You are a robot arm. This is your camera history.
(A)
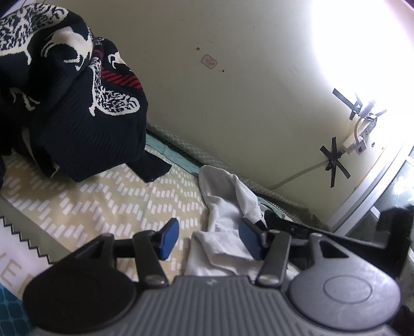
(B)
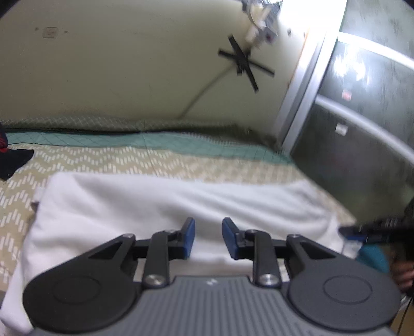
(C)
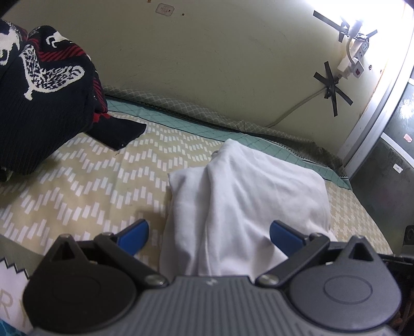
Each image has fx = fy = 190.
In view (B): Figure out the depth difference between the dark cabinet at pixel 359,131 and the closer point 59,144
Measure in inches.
approx. 7.3 inches
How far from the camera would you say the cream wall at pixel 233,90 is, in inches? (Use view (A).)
approx. 16.5 inches
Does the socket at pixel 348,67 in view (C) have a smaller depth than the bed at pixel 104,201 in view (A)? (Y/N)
N
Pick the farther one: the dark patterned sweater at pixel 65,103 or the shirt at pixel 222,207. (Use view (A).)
the shirt
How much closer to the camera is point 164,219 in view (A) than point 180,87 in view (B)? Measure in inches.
8.7 inches
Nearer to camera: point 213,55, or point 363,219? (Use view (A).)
point 213,55
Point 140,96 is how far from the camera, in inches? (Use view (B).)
approx. 15.8 inches
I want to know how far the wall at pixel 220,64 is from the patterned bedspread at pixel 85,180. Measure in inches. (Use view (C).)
approx. 14.2 inches
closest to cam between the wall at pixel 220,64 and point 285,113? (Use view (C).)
the wall at pixel 220,64
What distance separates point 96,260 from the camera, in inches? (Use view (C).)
approx. 3.2 inches
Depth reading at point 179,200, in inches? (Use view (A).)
approx. 10.7 inches
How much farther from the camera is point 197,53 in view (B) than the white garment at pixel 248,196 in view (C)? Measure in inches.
10.1 inches
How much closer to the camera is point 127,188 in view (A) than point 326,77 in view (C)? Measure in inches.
8.7 inches
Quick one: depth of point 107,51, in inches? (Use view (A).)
approx. 7.8 inches
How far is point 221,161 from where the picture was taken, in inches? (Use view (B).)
approx. 16.1 inches
